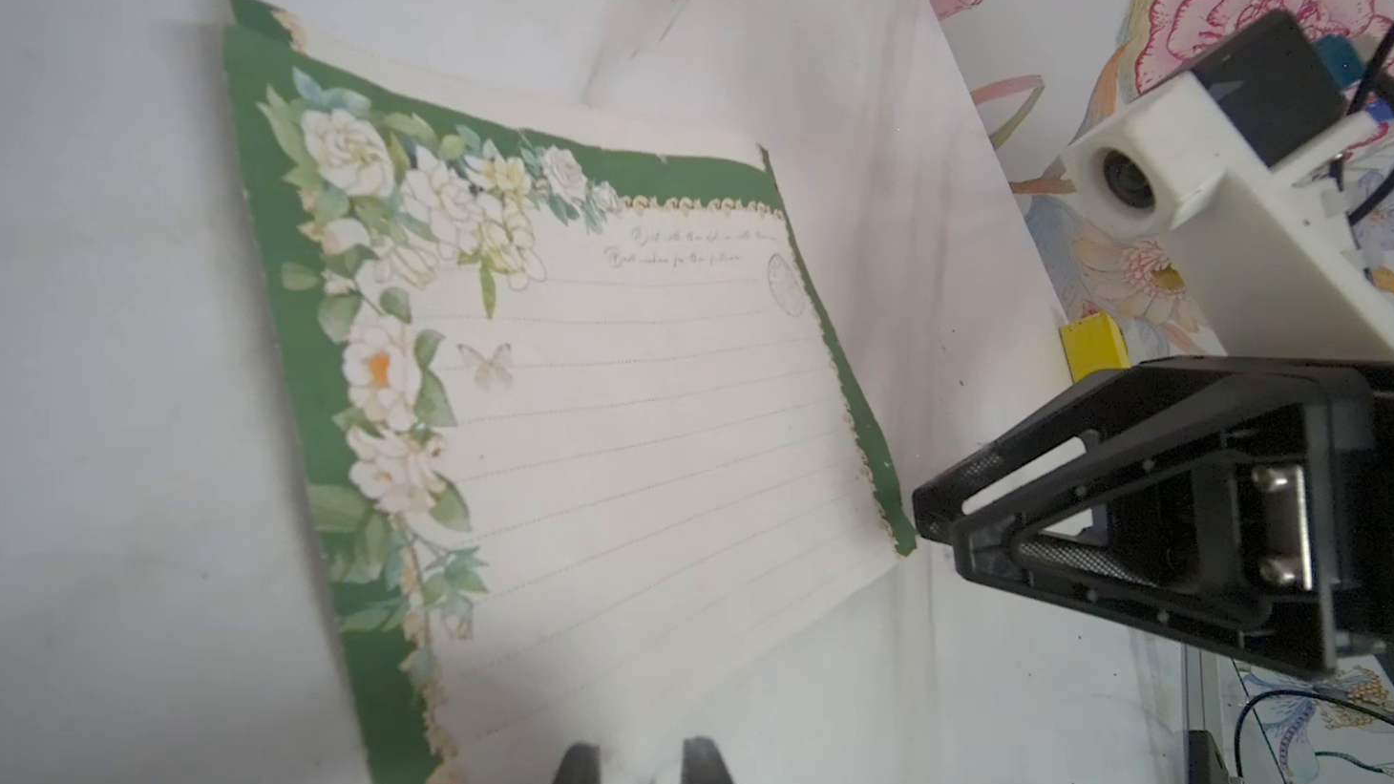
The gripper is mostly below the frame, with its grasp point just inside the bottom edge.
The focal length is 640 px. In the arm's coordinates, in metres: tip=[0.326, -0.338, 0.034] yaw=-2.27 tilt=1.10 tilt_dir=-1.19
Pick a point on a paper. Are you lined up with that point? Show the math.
Paper: at (601, 473)
Going straight down, the gripper lands at: (562, 775)
Error right in the image ≈ 0.004 m
Error up in the image ≈ 0.050 m
Image right, in the arm's axes = (cos(yaw), sin(yaw)) = (cos(-2.27), sin(-2.27)) = (-0.644, -0.765)
Image up, in the arm's axes = (-sin(yaw), cos(yaw)) = (0.765, -0.644)
Move = error right × image right + error up × image up = 0.004 × (-0.644, -0.765) + 0.050 × (0.765, -0.644) = (0.036, -0.035) m
Target = tip + move = (0.326, -0.338) + (0.036, -0.035) = (0.362, -0.373) m
Distance to move = √(0.036² + (-0.035)²) = 0.050 m
Lined up (within 0.02 m)? 0.050 ≥ 0.02, so no
